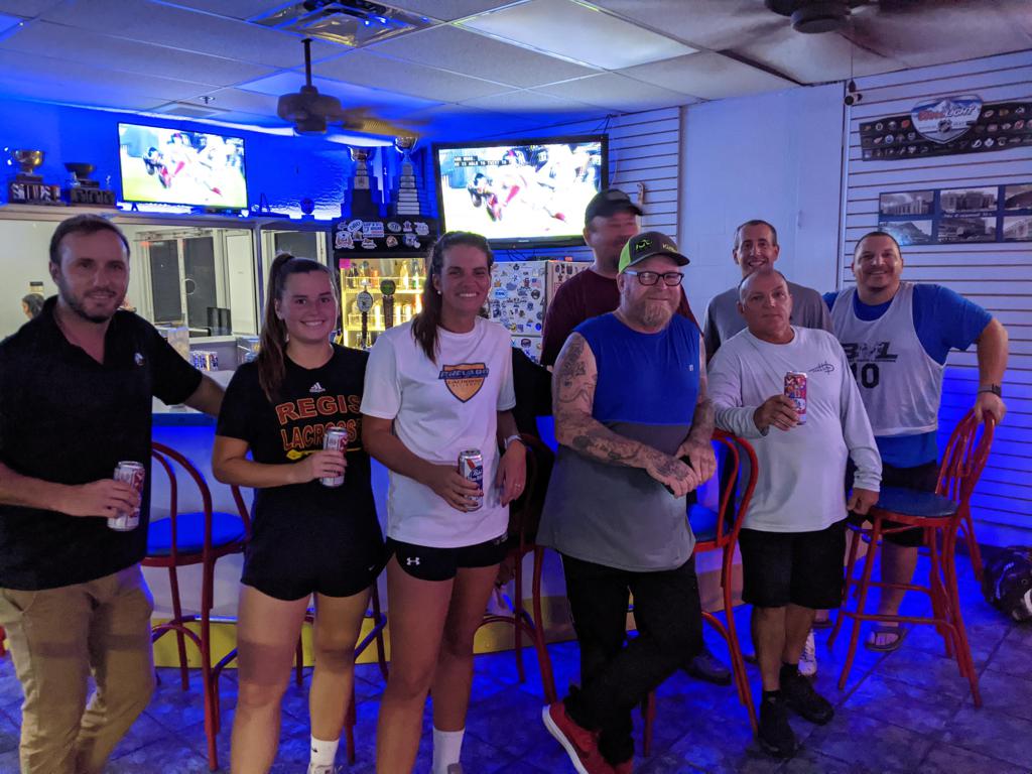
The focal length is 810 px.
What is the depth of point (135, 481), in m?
1.857
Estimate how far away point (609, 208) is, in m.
2.847
